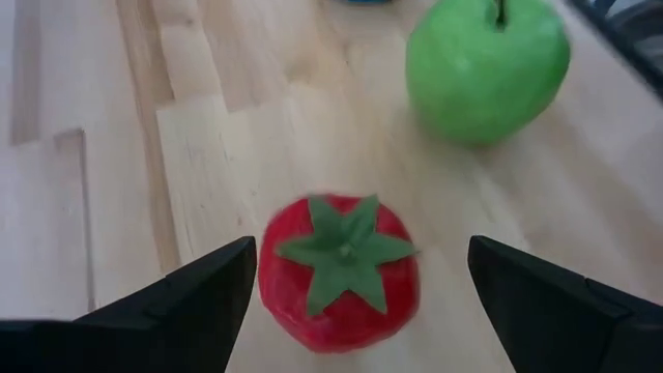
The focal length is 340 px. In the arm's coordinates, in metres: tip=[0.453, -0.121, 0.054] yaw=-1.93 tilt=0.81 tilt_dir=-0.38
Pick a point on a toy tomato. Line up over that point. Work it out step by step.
Toy tomato: pixel (341, 271)
Where the gripper would land: (363, 254)
Gap right in the picture: about -0.007 m
Gap up in the picture: about -0.006 m
Picture right, in the arm's axes = (cos(yaw), sin(yaw)) = (cos(-1.93), sin(-1.93)) = (-0.352, -0.936)
Picture up, in the arm's axes = (-sin(yaw), cos(yaw)) = (0.936, -0.352)
Move = gap right * picture right + gap up * picture up = -0.007 * (-0.352, -0.936) + (-0.006) * (0.936, -0.352) = (-0.003, 0.009) m
New position = tip + move = (0.453, -0.121) + (-0.003, 0.009) = (0.450, -0.112) m
Length of the move = sqrt((-0.003)^2 + 0.009^2) = 0.009 m
Lined up before the move (within 0.02 m)? 0.009 < 0.02, so yes
